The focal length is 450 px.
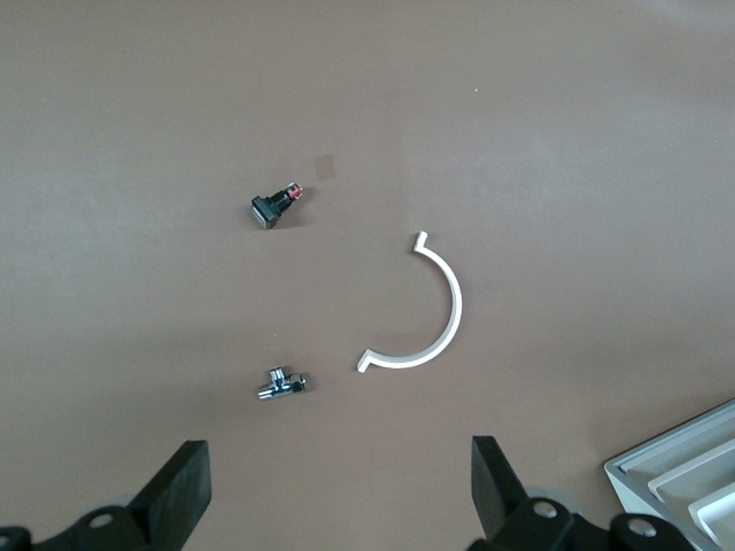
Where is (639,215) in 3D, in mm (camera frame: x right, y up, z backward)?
(352, 86, -579)

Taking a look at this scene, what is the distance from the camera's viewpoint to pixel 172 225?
56.2cm

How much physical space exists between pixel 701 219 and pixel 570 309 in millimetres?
209

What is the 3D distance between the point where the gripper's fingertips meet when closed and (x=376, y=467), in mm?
470

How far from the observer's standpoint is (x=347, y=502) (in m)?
0.60

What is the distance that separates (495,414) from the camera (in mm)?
594

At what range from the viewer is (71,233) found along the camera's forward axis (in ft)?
1.83

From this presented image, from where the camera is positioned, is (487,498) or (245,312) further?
(245,312)

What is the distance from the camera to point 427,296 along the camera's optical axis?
57.9cm

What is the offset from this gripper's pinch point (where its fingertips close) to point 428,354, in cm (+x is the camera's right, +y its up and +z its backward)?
(8.4, -3.2, -40.5)

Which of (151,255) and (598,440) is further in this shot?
(598,440)

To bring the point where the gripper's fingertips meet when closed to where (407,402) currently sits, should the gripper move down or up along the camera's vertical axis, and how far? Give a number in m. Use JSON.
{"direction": "down", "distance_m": 0.099}

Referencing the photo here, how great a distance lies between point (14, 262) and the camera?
55.8 centimetres

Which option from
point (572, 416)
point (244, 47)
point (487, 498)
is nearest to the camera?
point (487, 498)

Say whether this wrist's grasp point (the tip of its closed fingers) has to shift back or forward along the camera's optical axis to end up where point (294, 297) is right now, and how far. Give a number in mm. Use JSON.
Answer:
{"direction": "forward", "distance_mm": 409}

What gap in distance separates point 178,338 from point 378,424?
0.931ft

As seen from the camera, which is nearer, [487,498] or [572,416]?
[487,498]

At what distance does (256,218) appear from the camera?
56.1 centimetres

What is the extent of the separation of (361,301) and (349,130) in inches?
8.56

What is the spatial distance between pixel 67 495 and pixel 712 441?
2.795 feet

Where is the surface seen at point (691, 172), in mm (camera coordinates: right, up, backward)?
(420, 141, -577)

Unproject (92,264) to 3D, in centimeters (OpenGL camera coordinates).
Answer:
(-35.5, 2.0, -56.2)

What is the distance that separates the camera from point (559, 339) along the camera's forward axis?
0.59 m

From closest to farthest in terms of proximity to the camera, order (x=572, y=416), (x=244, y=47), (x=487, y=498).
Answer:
(x=487, y=498)
(x=244, y=47)
(x=572, y=416)

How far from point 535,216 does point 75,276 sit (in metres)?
0.60

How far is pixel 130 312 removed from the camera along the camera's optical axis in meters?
0.57

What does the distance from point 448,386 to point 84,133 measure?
56.3 cm
